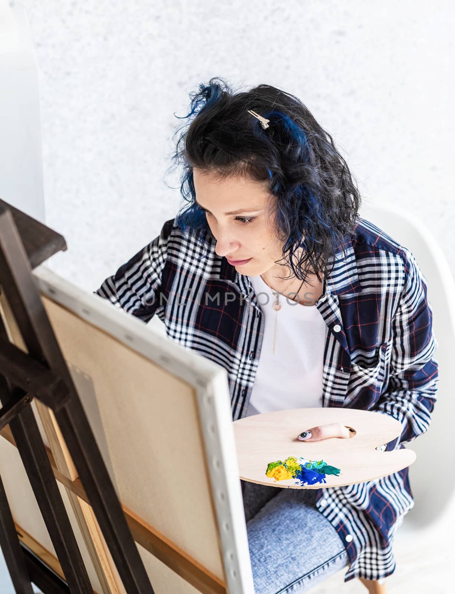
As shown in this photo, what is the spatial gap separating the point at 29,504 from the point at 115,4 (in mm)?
1832

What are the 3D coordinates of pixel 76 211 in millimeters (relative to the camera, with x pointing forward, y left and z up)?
(2541, 582, 331)

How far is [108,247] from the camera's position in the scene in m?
2.56

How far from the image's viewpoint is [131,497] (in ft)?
2.90

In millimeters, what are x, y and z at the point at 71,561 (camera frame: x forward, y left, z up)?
(1011, 239, -405)

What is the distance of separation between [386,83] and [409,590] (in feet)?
5.93

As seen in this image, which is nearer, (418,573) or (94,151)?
(418,573)

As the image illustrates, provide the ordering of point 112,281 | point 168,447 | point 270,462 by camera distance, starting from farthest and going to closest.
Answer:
point 112,281 > point 270,462 > point 168,447

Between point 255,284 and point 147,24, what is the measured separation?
1.46 metres

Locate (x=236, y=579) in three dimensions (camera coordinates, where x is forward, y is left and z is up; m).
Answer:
(0.79, -0.01, -0.34)

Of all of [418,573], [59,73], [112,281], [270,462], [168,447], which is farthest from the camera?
[59,73]

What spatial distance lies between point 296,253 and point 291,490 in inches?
19.8

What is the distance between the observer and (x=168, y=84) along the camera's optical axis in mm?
2492

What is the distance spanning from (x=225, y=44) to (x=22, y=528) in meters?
1.87

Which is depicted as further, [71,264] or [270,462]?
[71,264]

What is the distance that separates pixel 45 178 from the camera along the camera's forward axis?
2.50 meters

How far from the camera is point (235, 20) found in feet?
8.02

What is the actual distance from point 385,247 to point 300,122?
31 cm

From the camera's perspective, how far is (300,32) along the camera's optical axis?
8.13 ft

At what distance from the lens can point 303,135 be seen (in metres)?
1.14

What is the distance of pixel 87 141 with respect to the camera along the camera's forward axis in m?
2.50

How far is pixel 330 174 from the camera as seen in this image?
3.99 ft

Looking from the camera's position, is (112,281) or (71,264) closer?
(112,281)
